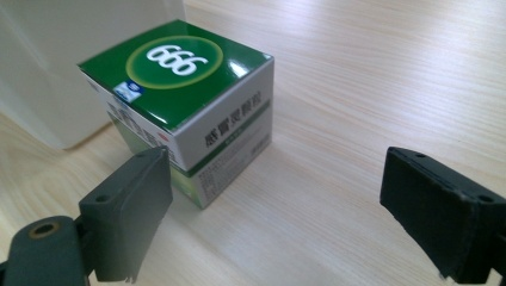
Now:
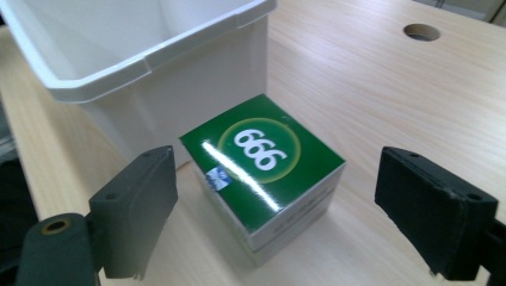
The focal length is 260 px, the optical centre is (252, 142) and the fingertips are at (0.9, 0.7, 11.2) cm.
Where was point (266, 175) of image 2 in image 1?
[186, 79]
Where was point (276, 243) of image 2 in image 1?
[216, 168]
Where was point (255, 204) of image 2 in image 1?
[175, 104]
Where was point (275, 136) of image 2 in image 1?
[193, 47]
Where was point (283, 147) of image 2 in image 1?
[203, 54]
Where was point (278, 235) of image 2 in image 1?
[215, 152]
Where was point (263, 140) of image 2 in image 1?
[180, 52]
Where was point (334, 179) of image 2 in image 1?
[265, 79]
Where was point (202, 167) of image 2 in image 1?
[108, 85]
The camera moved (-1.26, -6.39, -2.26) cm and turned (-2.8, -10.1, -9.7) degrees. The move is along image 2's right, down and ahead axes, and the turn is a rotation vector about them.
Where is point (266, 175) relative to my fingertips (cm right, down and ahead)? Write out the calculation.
Same point in image 1: (186, 79)
Lens distortion: small
Without the rotation = (186, 79) rotated by (2.8, 10.1, 9.7) degrees = (245, 61)
Parallax in y = 61 - 175 = -114 px
Pixels from centre = 61 - 142 = -81 px
Depth = (focal length * move down - pixels from centre * move ahead) / parallax = (260 * (-6.39) - (-81) * (-2.26)) / (-114) = (-1661.4 - 183.06) / (-114) = -1844.46 / (-114) = 16.2 cm
Right of the camera = (x - centre x) * depth / focal length = (266 - 252) * 16.2 / 260 = 0.9 cm
Down from the camera = (y - centre y) * depth / focal length = (175 - 142) * 16.2 / 260 = 2.1 cm
Offset = (right, down, depth) - fingertips = (0.9, 2.1, 16.2) - (0.9, 0.7, 11.2) = (0.0, 1.4, 5.0) cm
Between the fingers? no
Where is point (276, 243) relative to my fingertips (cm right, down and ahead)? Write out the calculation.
Same point in image 1: (216, 168)
Lens distortion: small
Without the rotation = (216, 168) rotated by (2.8, 10.1, 9.7) degrees = (259, 153)
Parallax in y = 153 - 243 = -90 px
Pixels from centre = 153 - 142 = 11 px
Depth = (focal length * move down - pixels from centre * move ahead) / parallax = (260 * (-6.39) - 11 * (-2.26)) / (-90) = (-1661.4 - (-24.86)) / (-90) = -1636.54 / (-90) = 18.2 cm
Right of the camera = (x - centre x) * depth / focal length = (276 - 252) * 18.2 / 260 = 1.7 cm
Down from the camera = (y - centre y) * depth / focal length = (243 - 142) * 18.2 / 260 = 7.1 cm
Offset = (right, down, depth) - fingertips = (1.7, 7.1, 18.2) - (0.9, 0.7, 11.2) = (0.8, 6.4, 7.0) cm
Between the fingers? no
